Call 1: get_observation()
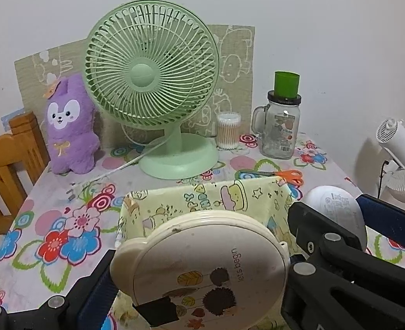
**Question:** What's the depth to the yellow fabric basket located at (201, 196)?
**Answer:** Looks like 28.4 cm.

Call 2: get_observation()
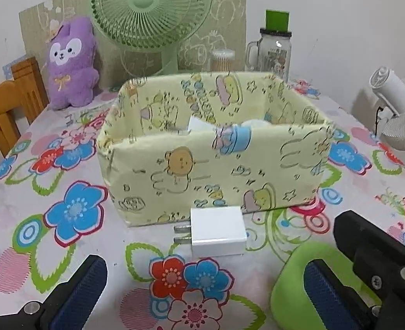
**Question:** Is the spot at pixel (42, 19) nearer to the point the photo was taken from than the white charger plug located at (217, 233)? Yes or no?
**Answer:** no

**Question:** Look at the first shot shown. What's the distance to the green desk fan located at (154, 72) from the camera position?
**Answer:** 31.4 cm, roughly.

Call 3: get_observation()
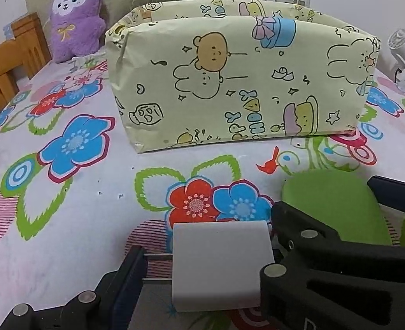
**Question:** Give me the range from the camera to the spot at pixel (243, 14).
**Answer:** Its depth is about 23.8 cm.

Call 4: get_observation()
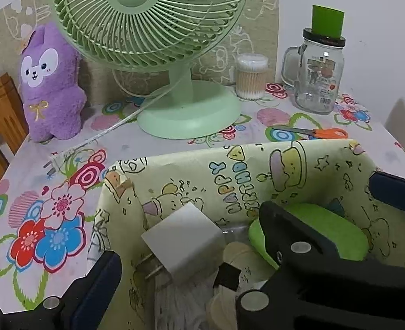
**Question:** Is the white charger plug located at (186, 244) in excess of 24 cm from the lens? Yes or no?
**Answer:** no

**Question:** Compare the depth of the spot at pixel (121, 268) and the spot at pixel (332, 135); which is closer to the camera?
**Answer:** The spot at pixel (121, 268), it seems.

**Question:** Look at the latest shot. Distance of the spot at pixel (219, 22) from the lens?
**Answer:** I'd estimate 21.9 cm.

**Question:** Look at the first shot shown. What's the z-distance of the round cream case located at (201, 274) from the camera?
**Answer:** The depth is 9.2 cm.

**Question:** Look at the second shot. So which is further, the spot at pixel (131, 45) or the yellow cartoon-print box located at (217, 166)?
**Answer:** The farther one is the spot at pixel (131, 45).

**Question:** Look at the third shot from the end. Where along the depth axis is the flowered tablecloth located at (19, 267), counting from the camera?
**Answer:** About 17.8 cm from the camera.

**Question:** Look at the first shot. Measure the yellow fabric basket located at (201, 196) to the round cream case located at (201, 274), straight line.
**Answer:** Roughly 19.2 cm in a straight line.

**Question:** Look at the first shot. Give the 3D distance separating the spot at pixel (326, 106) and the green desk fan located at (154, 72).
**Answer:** 53.9 cm

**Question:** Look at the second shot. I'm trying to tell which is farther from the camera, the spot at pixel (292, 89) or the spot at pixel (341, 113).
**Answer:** the spot at pixel (341, 113)

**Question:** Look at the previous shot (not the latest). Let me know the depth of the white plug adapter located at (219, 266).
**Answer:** Close to 9.4 cm.

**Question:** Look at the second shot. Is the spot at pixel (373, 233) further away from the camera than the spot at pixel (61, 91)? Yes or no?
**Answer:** no

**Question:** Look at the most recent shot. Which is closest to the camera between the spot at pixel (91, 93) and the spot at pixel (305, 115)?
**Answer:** It's the spot at pixel (305, 115).

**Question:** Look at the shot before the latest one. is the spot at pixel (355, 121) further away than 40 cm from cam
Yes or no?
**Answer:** no

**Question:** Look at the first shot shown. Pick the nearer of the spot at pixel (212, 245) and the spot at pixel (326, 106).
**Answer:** The spot at pixel (212, 245), it seems.

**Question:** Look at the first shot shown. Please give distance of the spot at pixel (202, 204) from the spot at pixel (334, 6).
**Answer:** 62.9 cm

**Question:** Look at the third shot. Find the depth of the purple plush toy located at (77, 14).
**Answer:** Roughly 38.0 cm.

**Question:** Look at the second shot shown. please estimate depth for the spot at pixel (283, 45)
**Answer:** 45.7 cm, roughly.

